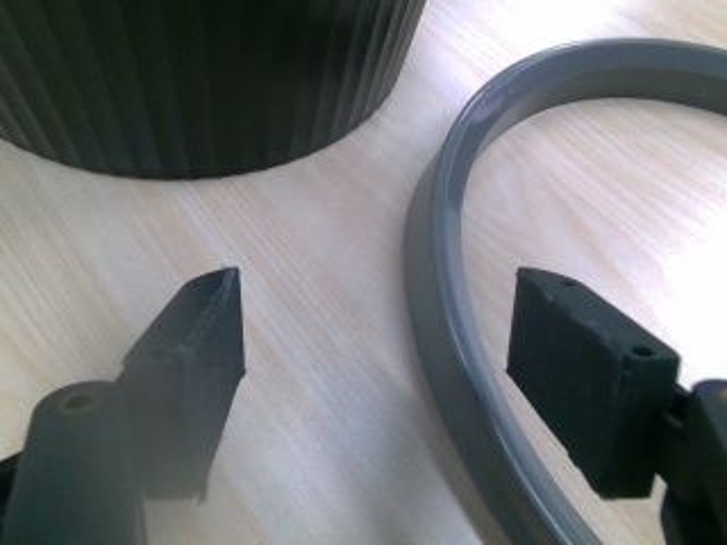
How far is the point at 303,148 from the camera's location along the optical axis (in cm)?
17.6

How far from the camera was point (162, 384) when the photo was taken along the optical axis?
2.65 inches

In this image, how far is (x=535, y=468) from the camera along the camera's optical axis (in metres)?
0.117

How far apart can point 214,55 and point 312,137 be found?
2.00 inches

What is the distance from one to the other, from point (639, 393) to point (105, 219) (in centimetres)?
15.0

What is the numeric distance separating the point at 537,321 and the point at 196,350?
60mm

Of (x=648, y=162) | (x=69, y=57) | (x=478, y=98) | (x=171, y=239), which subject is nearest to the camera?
(x=69, y=57)

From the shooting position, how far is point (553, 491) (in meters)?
0.115

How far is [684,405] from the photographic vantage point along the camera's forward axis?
72 millimetres

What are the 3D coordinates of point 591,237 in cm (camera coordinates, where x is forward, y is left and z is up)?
(18.5, -8.3, 1.3)

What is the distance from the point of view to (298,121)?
163 millimetres

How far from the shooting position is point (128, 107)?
136mm

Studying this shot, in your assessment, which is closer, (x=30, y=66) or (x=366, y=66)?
(x=30, y=66)

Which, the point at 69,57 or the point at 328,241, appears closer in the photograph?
the point at 69,57

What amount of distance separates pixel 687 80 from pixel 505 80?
10.1cm

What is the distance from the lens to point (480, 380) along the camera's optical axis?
0.408ft

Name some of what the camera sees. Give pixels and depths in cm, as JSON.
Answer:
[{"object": "bin", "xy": [162, 78], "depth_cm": 13.0}]

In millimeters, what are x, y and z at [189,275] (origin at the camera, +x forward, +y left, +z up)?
(148, 53, -1)
